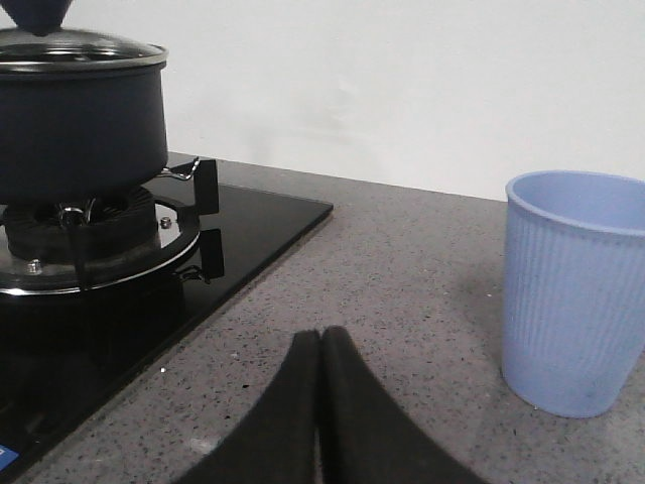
What's the depth to point [367, 67]? [metres] Digits only. -> 0.536
Let me check the distance from point [607, 317] to point [234, 357]. [metres] Digits only. -> 0.193
How far does the camera sit from point [607, 317]? [metres] Digits only. -> 0.214
Range to point [154, 209]? [metres] Digits only. -> 0.409
Would you say point [423, 164] lies more than 0.3 m from where the camera is? -> Yes
How far is point [332, 297] from me, looking through this camera? [metres] Digits only. -> 0.350
Am I right that point [234, 357] is closer to the camera than point [425, 24], or not? -> Yes
What's the spatial distance between point [154, 209] and point [367, 67]? [metres] Digits only. -> 0.276
